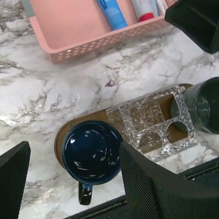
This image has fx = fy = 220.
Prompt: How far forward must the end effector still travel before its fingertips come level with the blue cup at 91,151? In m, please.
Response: The blue cup at 91,151: 0.121 m.

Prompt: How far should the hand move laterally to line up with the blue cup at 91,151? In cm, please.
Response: My estimate is 1.9 cm to the right.

